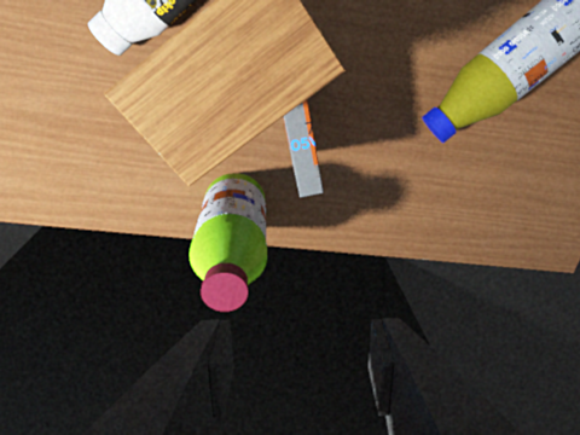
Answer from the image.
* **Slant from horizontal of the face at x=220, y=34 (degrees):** 0
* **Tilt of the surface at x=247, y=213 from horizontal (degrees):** 90
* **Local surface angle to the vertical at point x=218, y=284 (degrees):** 90
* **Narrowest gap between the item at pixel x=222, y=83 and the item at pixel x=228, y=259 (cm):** 7
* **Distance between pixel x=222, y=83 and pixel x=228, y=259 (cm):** 14
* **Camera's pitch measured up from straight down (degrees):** 25
